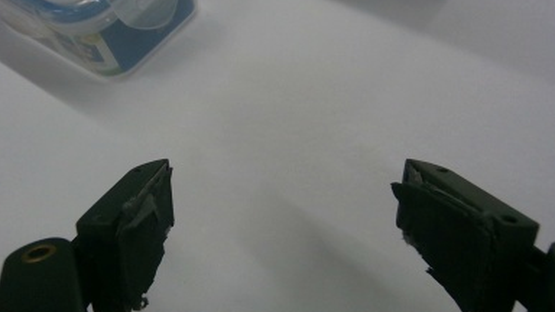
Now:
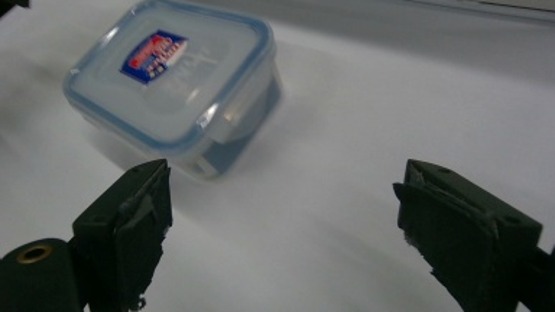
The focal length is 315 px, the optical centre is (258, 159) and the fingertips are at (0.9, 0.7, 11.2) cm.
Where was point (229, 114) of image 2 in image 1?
out of view
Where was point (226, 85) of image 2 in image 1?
out of view
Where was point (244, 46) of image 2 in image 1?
out of view
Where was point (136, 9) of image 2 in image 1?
out of view
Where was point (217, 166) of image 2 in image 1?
[120, 60]
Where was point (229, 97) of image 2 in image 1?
out of view
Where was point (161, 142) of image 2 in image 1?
[51, 2]
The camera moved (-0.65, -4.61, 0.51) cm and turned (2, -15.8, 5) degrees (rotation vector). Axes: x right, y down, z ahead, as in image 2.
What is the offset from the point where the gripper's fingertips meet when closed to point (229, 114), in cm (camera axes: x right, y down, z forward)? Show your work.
Match in image 1: out of view, so can't triangulate
Estimated depth ≈ 15.2 cm
Right of the camera = (x − centre x) × depth ÷ focal length = (229 − 258) × 15.2 ÷ 315 = -1.4 cm
Down from the camera = (y − centre y) × depth ÷ focal length = (114 − 159) × 15.2 ÷ 315 = -2.2 cm
From the fingertips = (right, down, depth) − fingertips = (-1.4, -2.2, 15.2) − (0.9, 0.7, 11.2) = (-2.3, -2.9, 4.0) cm
Between the fingers? no
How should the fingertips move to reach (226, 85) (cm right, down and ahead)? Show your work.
Match in image 1: out of view, so can't triangulate
Estimated depth ≈ 15.4 cm
Right of the camera = (x − centre x) × depth ÷ focal length = (226 − 258) × 15.4 ÷ 315 = -1.6 cm
Down from the camera = (y − centre y) × depth ÷ focal length = (85 − 159) × 15.4 ÷ 315 = -3.6 cm
From the fingertips = (right, down, depth) − fingertips = (-1.6, -3.6, 15.4) − (0.9, 0.7, 11.2) = (-2.5, -4.3, 4.2) cm
Between the fingers? no
